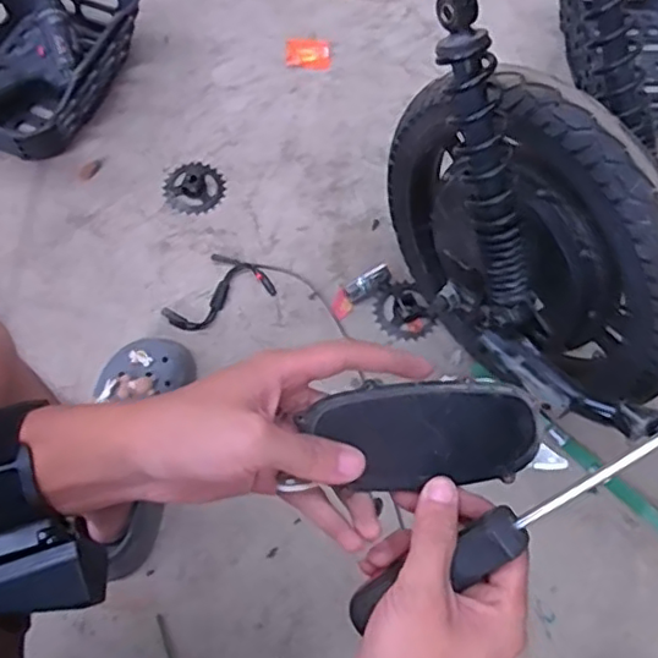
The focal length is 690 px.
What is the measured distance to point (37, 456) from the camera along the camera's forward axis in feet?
1.084

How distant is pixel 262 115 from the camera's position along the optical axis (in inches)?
42.51

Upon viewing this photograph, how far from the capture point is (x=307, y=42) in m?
1.140

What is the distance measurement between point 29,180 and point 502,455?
847 mm

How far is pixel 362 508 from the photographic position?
0.357 meters

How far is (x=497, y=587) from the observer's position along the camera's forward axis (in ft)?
1.135

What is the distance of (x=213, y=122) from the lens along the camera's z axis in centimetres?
106.4

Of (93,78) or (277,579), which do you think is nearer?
(277,579)

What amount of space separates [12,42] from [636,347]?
0.986 m

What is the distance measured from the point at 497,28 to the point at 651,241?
0.775m

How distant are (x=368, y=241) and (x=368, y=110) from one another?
0.238 m

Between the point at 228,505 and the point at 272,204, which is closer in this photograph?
the point at 228,505

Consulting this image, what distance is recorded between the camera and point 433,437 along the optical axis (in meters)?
0.360

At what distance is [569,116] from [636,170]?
0.238ft

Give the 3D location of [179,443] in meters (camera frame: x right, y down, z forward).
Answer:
(-0.069, 0.053, 0.320)

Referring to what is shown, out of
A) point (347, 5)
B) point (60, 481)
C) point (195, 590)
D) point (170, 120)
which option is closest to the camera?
point (60, 481)

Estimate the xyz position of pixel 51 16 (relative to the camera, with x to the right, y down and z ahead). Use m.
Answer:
(-0.410, -0.462, 1.023)

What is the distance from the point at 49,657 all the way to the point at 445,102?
28.14 inches

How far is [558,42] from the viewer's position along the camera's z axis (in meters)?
1.198

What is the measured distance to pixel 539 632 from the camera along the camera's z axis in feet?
2.628

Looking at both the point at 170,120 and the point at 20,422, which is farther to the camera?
the point at 170,120

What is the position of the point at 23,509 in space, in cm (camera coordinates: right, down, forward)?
(-14.4, 8.5, 32.5)

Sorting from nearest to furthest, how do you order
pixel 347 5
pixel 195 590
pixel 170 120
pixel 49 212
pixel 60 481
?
pixel 60 481 → pixel 195 590 → pixel 49 212 → pixel 170 120 → pixel 347 5
